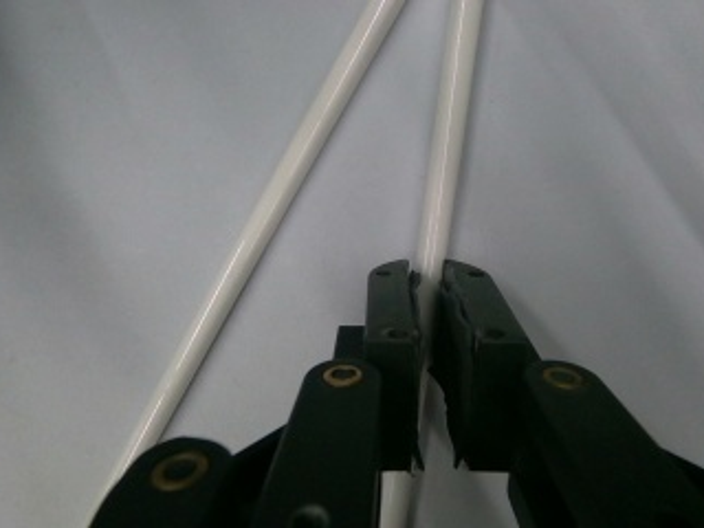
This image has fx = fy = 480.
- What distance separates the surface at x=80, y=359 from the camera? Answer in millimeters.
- about 116 millimeters
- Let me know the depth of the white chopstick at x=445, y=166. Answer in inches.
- about 4.5 inches
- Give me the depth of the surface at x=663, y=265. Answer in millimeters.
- about 106 millimeters
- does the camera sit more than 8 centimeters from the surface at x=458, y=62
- yep
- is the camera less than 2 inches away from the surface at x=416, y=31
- nope
